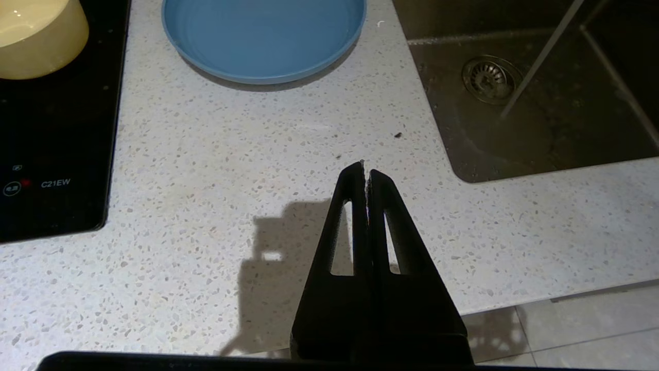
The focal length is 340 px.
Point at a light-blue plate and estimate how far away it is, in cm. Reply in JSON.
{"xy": [262, 36], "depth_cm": 33.3}
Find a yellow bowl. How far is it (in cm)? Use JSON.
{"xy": [38, 38], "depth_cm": 28.0}
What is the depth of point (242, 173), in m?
0.273
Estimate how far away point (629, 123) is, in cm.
58.1
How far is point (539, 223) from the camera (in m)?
0.265
